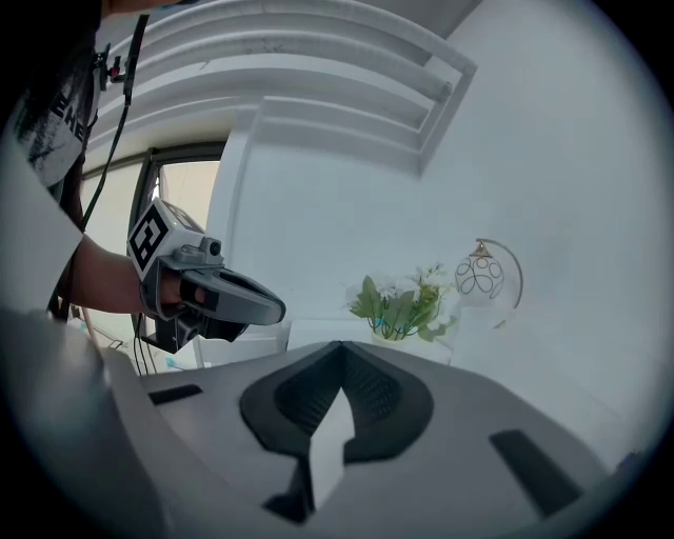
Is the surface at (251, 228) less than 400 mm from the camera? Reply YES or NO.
NO
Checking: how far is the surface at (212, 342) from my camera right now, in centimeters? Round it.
It's 49 cm away.
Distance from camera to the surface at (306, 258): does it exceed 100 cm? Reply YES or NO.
NO
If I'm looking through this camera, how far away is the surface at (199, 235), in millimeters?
Depth: 157 mm.
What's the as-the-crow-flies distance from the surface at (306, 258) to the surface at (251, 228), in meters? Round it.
That's roughly 0.29 m.
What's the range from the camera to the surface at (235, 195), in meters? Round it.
It's roughly 0.61 m from the lens.
